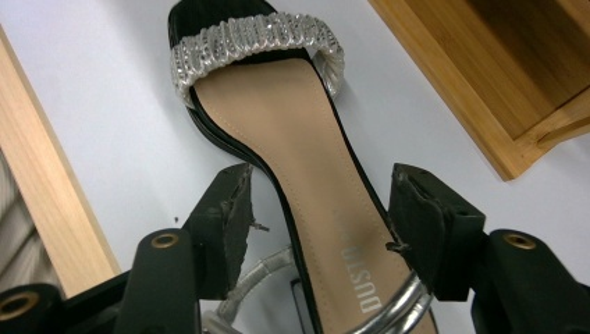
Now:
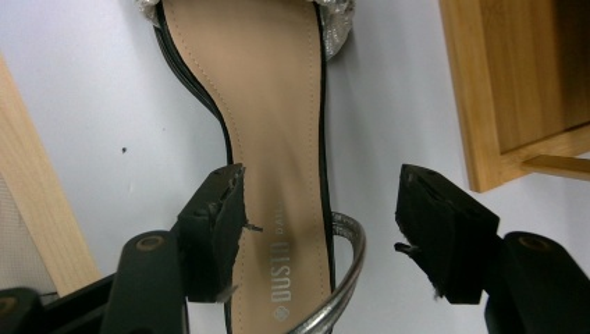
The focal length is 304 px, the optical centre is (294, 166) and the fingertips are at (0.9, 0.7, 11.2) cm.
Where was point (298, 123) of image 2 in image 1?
[328, 148]
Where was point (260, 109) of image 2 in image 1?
[292, 145]
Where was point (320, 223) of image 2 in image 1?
[381, 223]
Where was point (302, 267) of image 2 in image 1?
[380, 269]
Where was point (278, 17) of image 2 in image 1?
[285, 79]
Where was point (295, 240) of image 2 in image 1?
[362, 243]
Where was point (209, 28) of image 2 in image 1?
[233, 98]
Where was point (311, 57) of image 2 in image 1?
[319, 100]
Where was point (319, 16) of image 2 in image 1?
[316, 70]
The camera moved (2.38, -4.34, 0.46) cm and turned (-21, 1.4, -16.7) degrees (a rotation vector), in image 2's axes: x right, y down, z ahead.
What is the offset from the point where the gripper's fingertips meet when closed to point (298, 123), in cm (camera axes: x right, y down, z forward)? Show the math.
In image 1: (328, 148)
Lens distortion: small
Without the rotation = (328, 148) rotated by (21, -1.4, 16.7) degrees = (344, 41)
Parallax in y = 41 - 123 = -82 px
Pixels from centre = 41 - 166 = -125 px
Depth = (focal length × move down - pixels from centre × move ahead) / parallax = (304 × (-4.34) - (-125) × 0.46) / (-82) = (-1319.36 - (-57.5)) / (-82) = -1261.86 / (-82) = 15.4 cm
Right of the camera = (x - centre x) × depth / focal length = (298 - 294) × 15.4 / 304 = 0.2 cm
Down from the camera = (y - centre y) × depth / focal length = (123 - 166) × 15.4 / 304 = -2.2 cm
From the fingertips = (right, down, depth) - fingertips = (0.2, -2.2, 15.4) - (0.9, 0.7, 11.2) = (-0.7, -2.9, 4.2) cm
Between the fingers? no
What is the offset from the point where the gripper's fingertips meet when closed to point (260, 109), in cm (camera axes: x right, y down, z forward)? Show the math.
In image 1: (292, 145)
Lens distortion: small
Without the rotation = (292, 145) rotated by (21, -1.4, 16.7) degrees = (308, 25)
Parallax in y = 25 - 109 = -84 px
Pixels from centre = 25 - 166 = -141 px
Depth = (focal length × move down - pixels from centre × move ahead) / parallax = (304 × (-4.34) - (-141) × 0.46) / (-84) = (-1319.36 - (-64.86)) / (-84) = -1254.5 / (-84) = 14.9 cm
Right of the camera = (x - centre x) × depth / focal length = (260 - 294) × 14.9 / 304 = -1.7 cm
Down from the camera = (y - centre y) × depth / focal length = (109 - 166) × 14.9 / 304 = -2.8 cm
From the fingertips = (right, down, depth) - fingertips = (-1.7, -2.8, 14.9) - (0.9, 0.7, 11.2) = (-2.6, -3.5, 3.7) cm
Between the fingers? no
